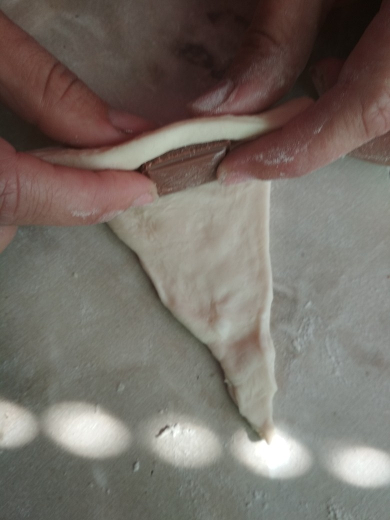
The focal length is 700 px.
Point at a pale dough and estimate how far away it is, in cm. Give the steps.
Location: (208, 251)
Edge pixels: (164, 129), (268, 436)
Size in the image = √((268 - 164)² + (436 - 129)²) = 324 px
Actual size ≈ 12.6 cm
Distance from the camera = focal length · actual size / size in the image = 700 · 12.6 / 324 = 27.2 cm
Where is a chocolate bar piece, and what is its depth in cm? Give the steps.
Location: (186, 166)
Edge pixels: (151, 179), (229, 148)
Size in the image = √((229 - 151)² + (179 - 148)²) = 84 px
Actual size ≈ 3.0 cm
Distance from the camera = focal length · actual size / size in the image = 700 · 3.0 / 84 = 25.0 cm
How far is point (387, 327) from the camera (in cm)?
28.1
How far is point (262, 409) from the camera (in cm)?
26.9
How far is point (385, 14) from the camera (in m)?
0.234
